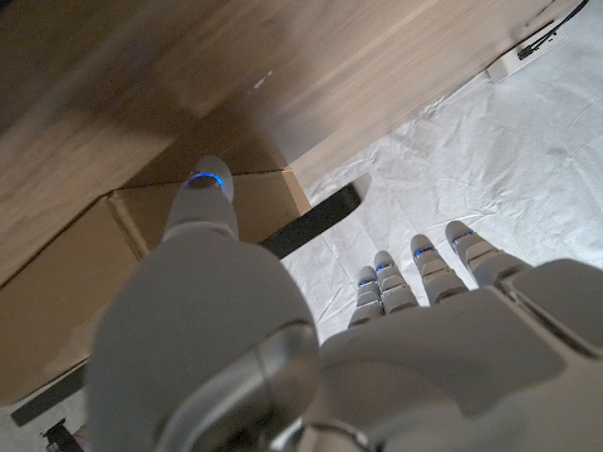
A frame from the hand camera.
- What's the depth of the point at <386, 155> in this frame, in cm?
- I'd say 75.3 cm.
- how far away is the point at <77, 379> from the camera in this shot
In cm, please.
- The point at <77, 379> sits about 19.0 cm away.
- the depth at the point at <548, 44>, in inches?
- Estimated at 22.9 in.
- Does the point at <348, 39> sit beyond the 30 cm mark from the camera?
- No
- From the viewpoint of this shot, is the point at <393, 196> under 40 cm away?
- No
